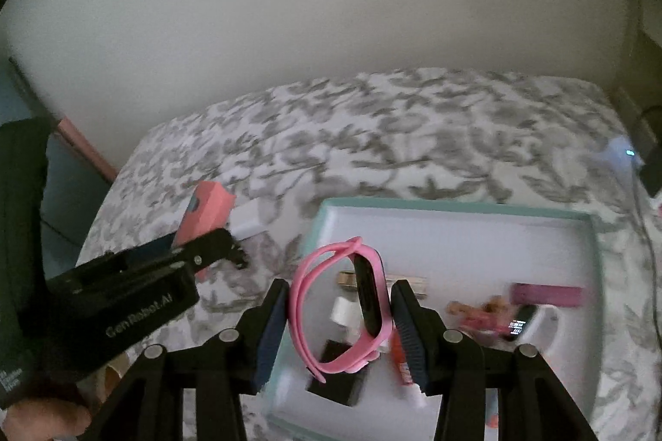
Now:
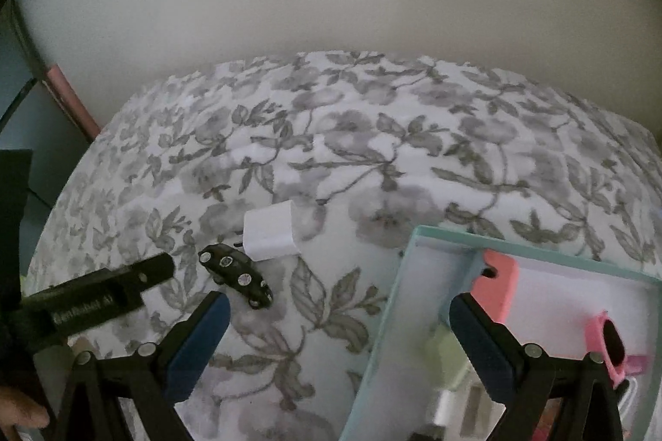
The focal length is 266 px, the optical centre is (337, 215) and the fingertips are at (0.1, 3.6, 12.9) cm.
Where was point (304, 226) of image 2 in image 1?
[269, 213]
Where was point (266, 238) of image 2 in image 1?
[243, 223]
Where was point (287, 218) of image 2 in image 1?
[255, 208]
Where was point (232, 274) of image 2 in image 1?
[223, 247]
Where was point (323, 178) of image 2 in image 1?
[278, 181]
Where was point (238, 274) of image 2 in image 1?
[229, 249]
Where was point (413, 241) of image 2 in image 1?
[325, 209]
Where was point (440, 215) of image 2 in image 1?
[354, 192]
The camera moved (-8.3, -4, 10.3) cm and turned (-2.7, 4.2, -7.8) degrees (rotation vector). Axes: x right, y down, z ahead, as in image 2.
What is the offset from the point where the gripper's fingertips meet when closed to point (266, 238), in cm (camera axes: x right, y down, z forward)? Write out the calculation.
Match in image 1: (243, 223)
Lens distortion: too large to triangulate
Depth ~ 19.2 cm
Right of the camera ~ -5.3 cm
Down from the camera ~ 1.7 cm
Offset = (right, down, depth) - fingertips = (-5.3, 1.7, 19.2) - (0.1, 3.6, 12.9) = (-5.4, -1.9, 6.3) cm
Is that point where the fingertips would close? no
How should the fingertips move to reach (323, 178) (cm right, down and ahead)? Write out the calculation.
Match in image 1: (278, 181)
Lens distortion: small
Without the rotation = (278, 181) rotated by (2.7, -4.2, 7.8) degrees = (263, 158)
Disparity in x = 263 - 323 = -60 px
Pixels from centre = 263 - 337 = -74 px
Depth = (focal length * move right - pixels from centre * move ahead) / disparity = (266 * (-8.3) - (-74) * 10.3) / (-60) = (-2207.8 - (-762.2)) / (-60) = -1445.6 / (-60) = 24.1 cm
Right of the camera = (x - centre x) * depth / focal length = (323 - 337) * 24.1 / 266 = -1.3 cm
Down from the camera = (y - centre y) * depth / focal length = (178 - 215) * 24.1 / 266 = -3.4 cm
Offset = (right, down, depth) - fingertips = (-1.3, -3.4, 24.1) - (0.1, 3.6, 12.9) = (-1.4, -7.0, 11.2) cm
Is that point where the fingertips would close? no
